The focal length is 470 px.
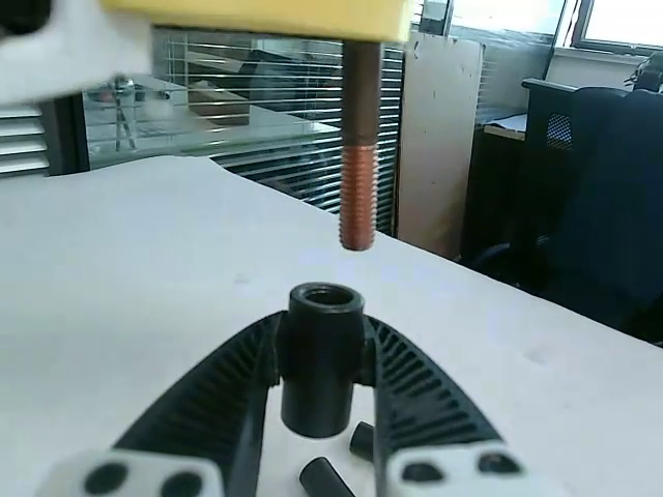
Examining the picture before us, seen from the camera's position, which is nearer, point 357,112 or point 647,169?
point 357,112

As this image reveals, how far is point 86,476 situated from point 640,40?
2.886 meters

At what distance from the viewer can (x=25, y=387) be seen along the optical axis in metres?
0.302

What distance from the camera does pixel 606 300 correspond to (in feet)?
2.089

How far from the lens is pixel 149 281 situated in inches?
17.39

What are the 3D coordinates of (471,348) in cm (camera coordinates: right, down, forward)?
(11.1, 8.5, 39.8)

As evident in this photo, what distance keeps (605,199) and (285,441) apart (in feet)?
1.744

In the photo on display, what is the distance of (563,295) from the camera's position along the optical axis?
685 millimetres

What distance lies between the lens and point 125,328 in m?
0.370

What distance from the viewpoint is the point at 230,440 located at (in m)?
0.083

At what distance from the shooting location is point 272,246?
21.37 inches

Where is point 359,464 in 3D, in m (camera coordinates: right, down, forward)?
(0.011, 0.124, 0.270)

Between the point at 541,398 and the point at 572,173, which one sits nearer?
the point at 541,398

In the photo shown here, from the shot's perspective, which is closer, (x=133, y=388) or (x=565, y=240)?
(x=133, y=388)

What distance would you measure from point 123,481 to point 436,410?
2.17 inches

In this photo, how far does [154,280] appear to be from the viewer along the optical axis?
0.445 m

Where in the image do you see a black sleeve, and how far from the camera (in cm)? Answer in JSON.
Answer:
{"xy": [322, 357], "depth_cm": 11.8}

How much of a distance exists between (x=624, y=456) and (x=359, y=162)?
0.309 metres
